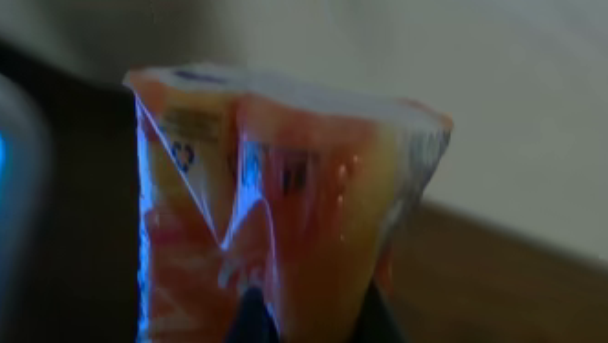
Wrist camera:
In camera coordinates, the surface at <112, 331> has a depth of 24.1 centimeters.
distance from the surface at <112, 331> to the surface at <477, 28> is roughly 18.6 centimeters
The z-distance from the camera to the surface at <361, 259> is 8.0 centimeters.
From where the picture was taken, the surface at <65, 147> is about 25.0 centimeters away.
The camera depth at the surface at <574, 68> is 24.9 centimeters.
The camera's distance to the surface at <107, 165> comes out to 25.9 centimeters.
The depth of the surface at <94, 0> is 22.1 centimeters.
